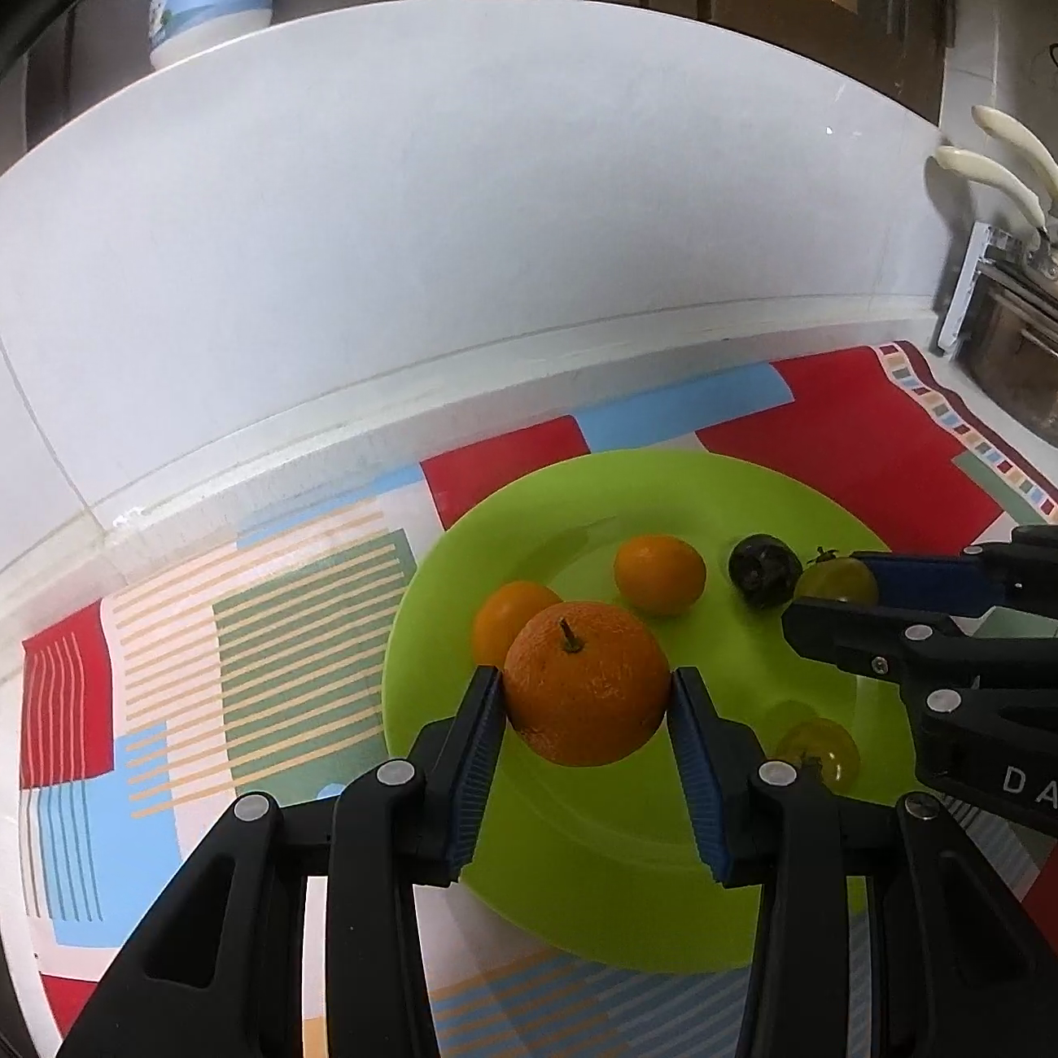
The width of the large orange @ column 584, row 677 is 37 mm.
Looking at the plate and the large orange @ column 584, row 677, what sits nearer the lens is the large orange.
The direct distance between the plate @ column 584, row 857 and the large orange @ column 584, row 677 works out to 72 mm.
